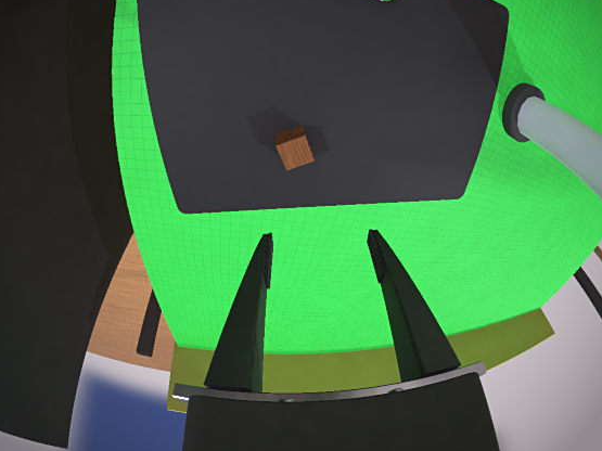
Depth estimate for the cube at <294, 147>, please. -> 0.247 m
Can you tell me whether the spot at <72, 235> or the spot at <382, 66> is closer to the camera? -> the spot at <382, 66>
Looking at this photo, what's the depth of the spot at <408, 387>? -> 0.074 m
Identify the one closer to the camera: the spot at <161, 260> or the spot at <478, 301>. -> the spot at <161, 260>
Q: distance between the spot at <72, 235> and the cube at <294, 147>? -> 0.637 m
